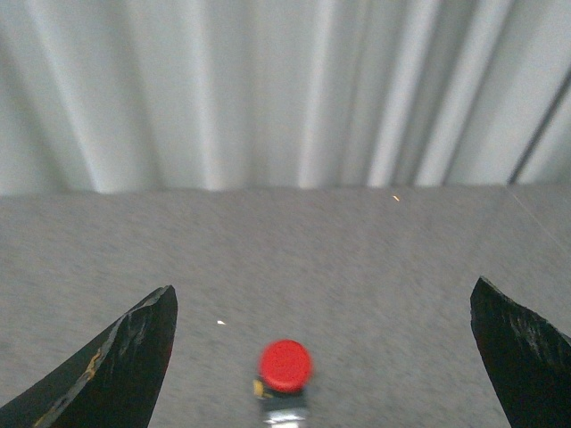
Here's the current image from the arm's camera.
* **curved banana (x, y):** Can't see any curved banana.
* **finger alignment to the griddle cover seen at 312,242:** Not visible.
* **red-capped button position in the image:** 285,379
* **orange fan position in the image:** No orange fan in this image.
